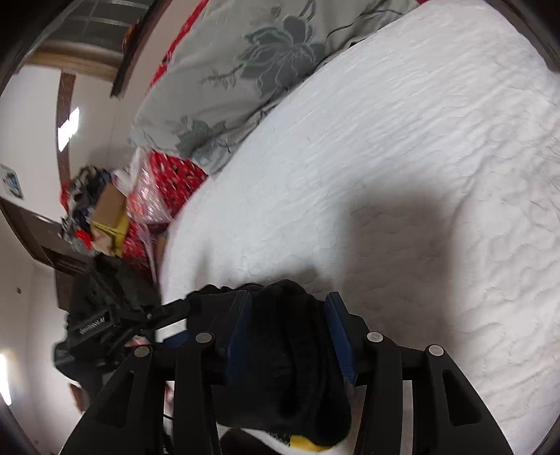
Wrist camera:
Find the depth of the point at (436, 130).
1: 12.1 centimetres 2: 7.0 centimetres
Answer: 1
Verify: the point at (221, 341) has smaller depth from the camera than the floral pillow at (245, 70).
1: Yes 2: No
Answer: 1
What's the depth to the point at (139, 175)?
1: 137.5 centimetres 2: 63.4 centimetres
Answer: 2
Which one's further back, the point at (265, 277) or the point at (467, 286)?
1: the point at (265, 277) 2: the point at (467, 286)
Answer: 1
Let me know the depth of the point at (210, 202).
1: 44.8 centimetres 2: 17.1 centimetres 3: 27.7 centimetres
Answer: 1
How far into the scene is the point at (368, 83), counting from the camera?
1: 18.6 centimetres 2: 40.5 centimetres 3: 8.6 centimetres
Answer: 1
